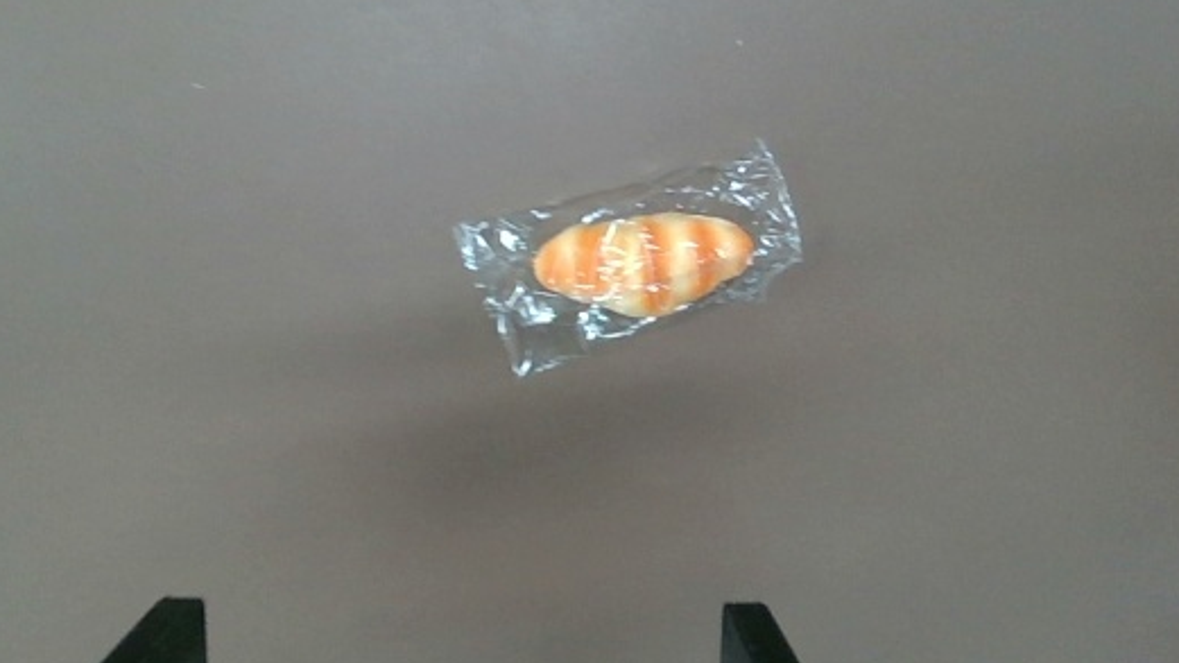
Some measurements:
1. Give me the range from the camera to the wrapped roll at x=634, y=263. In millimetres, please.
532
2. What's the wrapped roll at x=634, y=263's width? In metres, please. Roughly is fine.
0.09
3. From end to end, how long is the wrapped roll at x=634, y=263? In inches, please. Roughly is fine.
8
